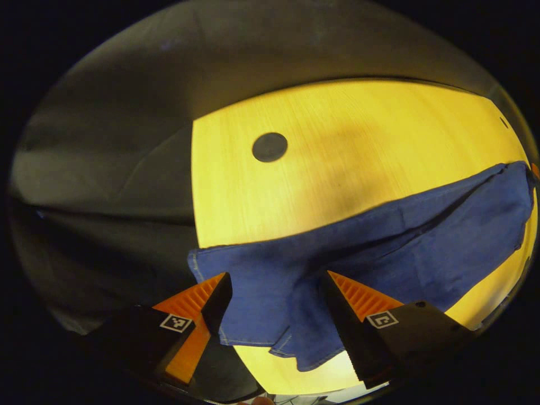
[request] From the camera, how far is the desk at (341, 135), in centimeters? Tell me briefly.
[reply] Along the camera's viewing axis, the desk at (341, 135) is 23.9 centimetres out.
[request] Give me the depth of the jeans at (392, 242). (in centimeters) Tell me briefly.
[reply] Seen from the camera, the jeans at (392, 242) lies at a depth of 18.1 centimetres.
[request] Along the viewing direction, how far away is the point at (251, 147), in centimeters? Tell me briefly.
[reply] In this image, the depth of the point at (251, 147) is roughly 27.1 centimetres.
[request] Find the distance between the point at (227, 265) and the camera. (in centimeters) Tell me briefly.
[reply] The z-distance from the camera to the point at (227, 265) is 22.7 centimetres.
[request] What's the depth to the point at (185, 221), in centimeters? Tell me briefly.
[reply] Looking through the camera, the point at (185, 221) is about 60.5 centimetres away.
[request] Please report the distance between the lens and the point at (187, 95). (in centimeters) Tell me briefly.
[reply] From the lens, the point at (187, 95) is about 22.3 centimetres away.
